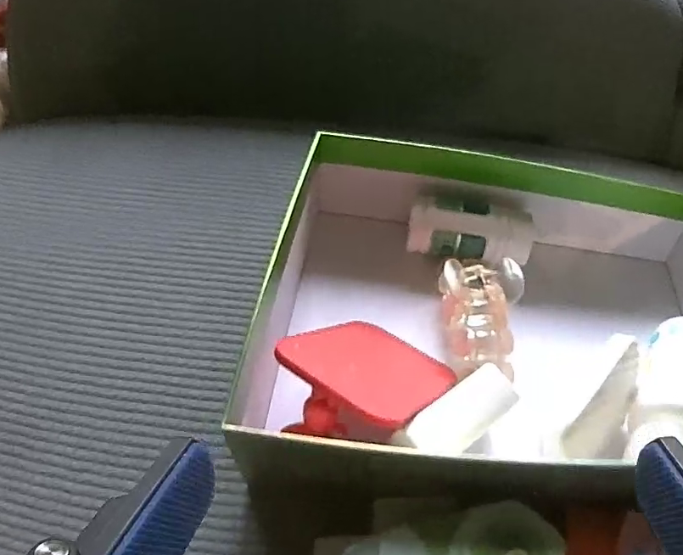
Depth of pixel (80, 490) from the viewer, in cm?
Depth: 23.1 centimetres.
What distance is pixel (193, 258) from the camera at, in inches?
I'd say 13.5 inches.
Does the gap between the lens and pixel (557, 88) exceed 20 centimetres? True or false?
true
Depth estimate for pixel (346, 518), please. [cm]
Somewhere near 23.1 centimetres.
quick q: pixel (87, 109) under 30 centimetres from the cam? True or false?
false
